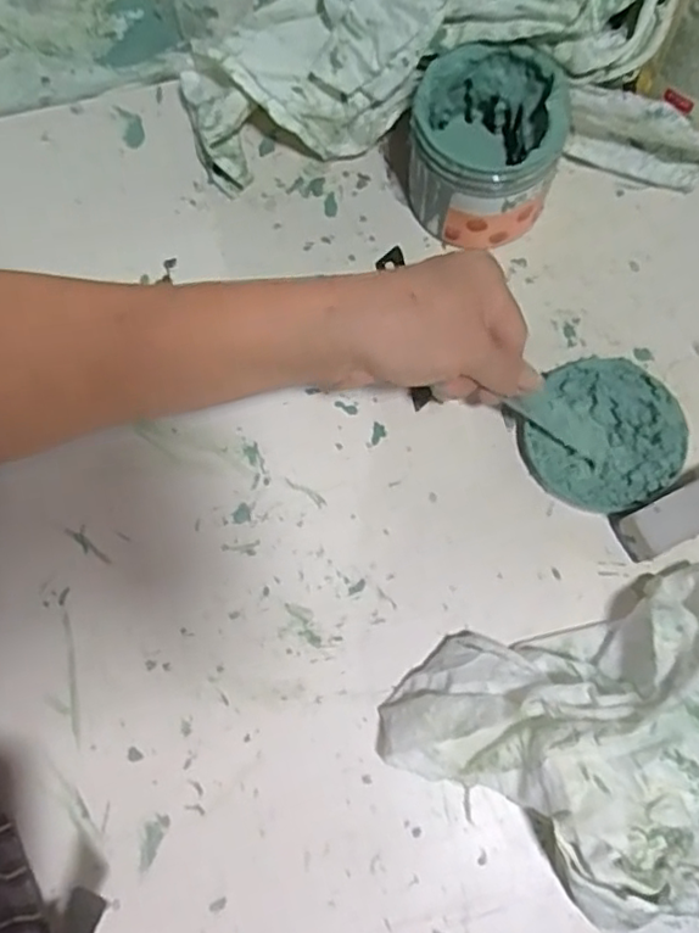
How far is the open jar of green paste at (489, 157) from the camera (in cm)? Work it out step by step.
Endpoints: (489, 43), (489, 248)
Actual size ~ 11.4 cm
Size in pixels = 248 - 43 = 205 px
Focal length ~ 740 px
Depth = focal length * actual size / size in pixels = 740 * 11.4 / 205 = 41.2 cm
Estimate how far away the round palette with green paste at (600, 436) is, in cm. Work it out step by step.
Endpoints: (516, 434), (689, 434)
Actual size ~ 9.2 cm
Size in pixels = 689 - 516 = 173 px
Depth = focal length * actual size / size in pixels = 740 * 9.2 / 173 = 39.4 cm
